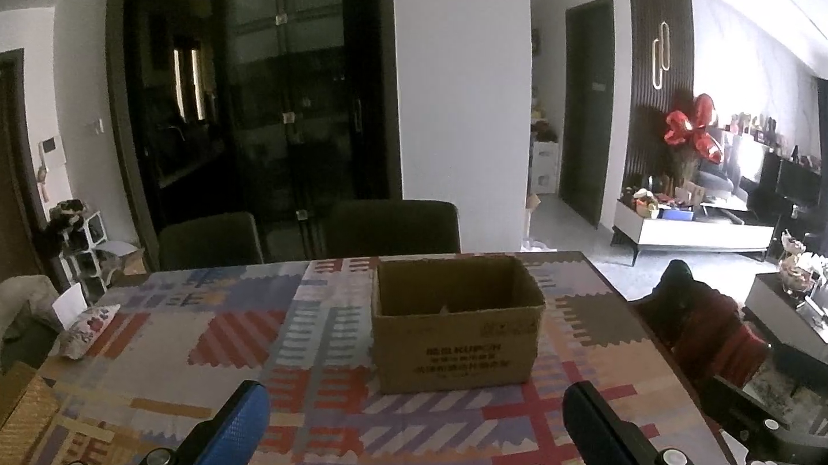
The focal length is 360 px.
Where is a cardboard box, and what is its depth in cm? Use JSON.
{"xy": [450, 322], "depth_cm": 44.4}
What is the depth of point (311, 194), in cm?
169.1
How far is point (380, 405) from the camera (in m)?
0.501
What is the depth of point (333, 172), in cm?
163.3
